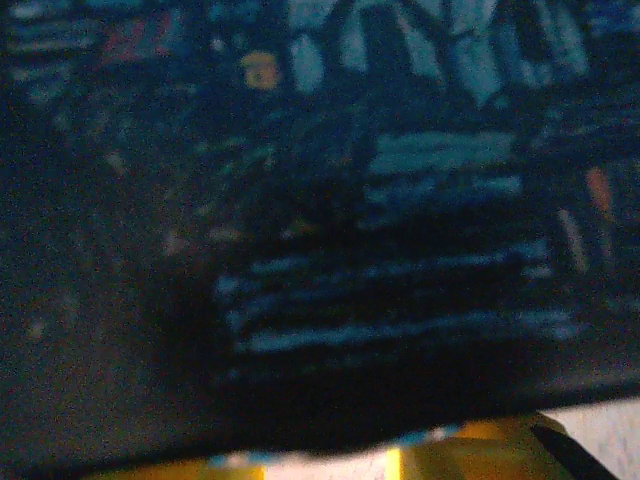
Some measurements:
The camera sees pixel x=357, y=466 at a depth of 16.1 centimeters.
